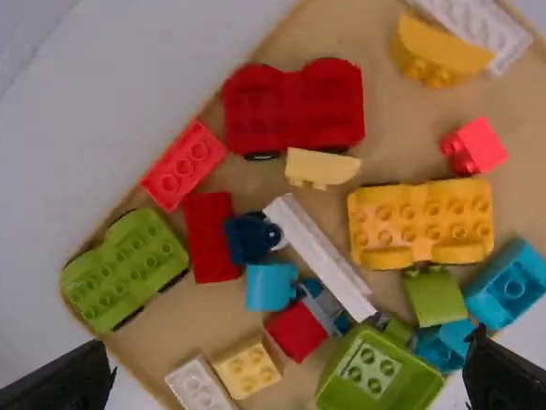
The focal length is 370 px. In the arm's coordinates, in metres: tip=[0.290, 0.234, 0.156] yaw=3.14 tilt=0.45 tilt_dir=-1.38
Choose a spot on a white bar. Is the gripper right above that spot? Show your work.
White bar: at (319, 257)
Going straight down, the gripper lands at: (308, 269)
Error right in the image ≈ 0.007 m
Error up in the image ≈ 0.013 m
Image right, in the arm's axes = (cos(yaw), sin(yaw)) = (cos(3.14), sin(3.14)) = (-1.000, 0.002)
Image up, in the arm's axes = (-sin(yaw), cos(yaw)) = (-0.002, -1.000)
Move = error right × image right + error up × image up = 0.007 × (-1.000, 0.002) + 0.013 × (-0.002, -1.000) = (-0.007, -0.013) m
Goal = tip + move = (0.290, 0.234) + (-0.007, -0.013) = (0.283, 0.221) m
Length of the move = √((-0.007)² + (-0.013)²) = 0.015 m
Lined up (within 0.02 m)? 0.015 < 0.02, so yes
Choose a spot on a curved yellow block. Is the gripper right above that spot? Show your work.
Curved yellow block: at (436, 50)
Going straight down, the gripper lands at: (308, 269)
Error right in the image ≈ 0.083 m
Error up in the image ≈ 0.144 m
Image right, in the arm's axes = (cos(yaw), sin(yaw)) = (cos(3.14), sin(3.14)) = (-1.000, 0.002)
Image up, in the arm's axes = (-sin(yaw), cos(yaw)) = (-0.002, -1.000)
Move = error right × image right + error up × image up = 0.083 × (-1.000, 0.002) + 0.144 × (-0.002, -1.000) = (-0.083, -0.144) m
Goal = tip + move = (0.290, 0.234) + (-0.083, -0.144) = (0.207, 0.090) m
Length of the move = √((-0.083)² + (-0.144)²) = 0.166 m
Lined up (within 0.02 m)? 0.166 ≥ 0.02, so no
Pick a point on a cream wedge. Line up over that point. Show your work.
Cream wedge: at (320, 169)
Going straight down, the gripper lands at: (308, 269)
Error right in the image ≈ 0.009 m
Error up in the image ≈ 0.071 m
Image right, in the arm's axes = (cos(yaw), sin(yaw)) = (cos(3.14), sin(3.14)) = (-1.000, 0.002)
Image up, in the arm's axes = (-sin(yaw), cos(yaw)) = (-0.002, -1.000)
Move = error right × image right + error up × image up = 0.009 × (-1.000, 0.002) + 0.071 × (-0.002, -1.000) = (-0.009, -0.071) m
Goal = tip + move = (0.290, 0.234) + (-0.009, -0.071) = (0.281, 0.163) m
Length of the move = √((-0.009)² + (-0.071)²) = 0.072 m
Lined up already (within 0.02 m)? 0.072 ≥ 0.02, so no
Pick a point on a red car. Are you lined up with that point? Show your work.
Red car: at (294, 105)
Going straight down, the gripper lands at: (308, 269)
Error right in the image ≈ -0.008 m
Error up in the image ≈ 0.113 m
Image right, in the arm's axes = (cos(yaw), sin(yaw)) = (cos(3.14), sin(3.14)) = (-1.000, 0.002)
Image up, in the arm's axes = (-sin(yaw), cos(yaw)) = (-0.002, -1.000)
Move = error right × image right + error up × image up = -0.008 × (-1.000, 0.002) + 0.113 × (-0.002, -1.000) = (0.008, -0.113) m
Goal = tip + move = (0.290, 0.234) + (0.008, -0.113) = (0.298, 0.121) m
Length of the move = √(0.008² + (-0.113)²) = 0.113 m
Lined up (within 0.02 m)? 0.113 ≥ 0.02, so no
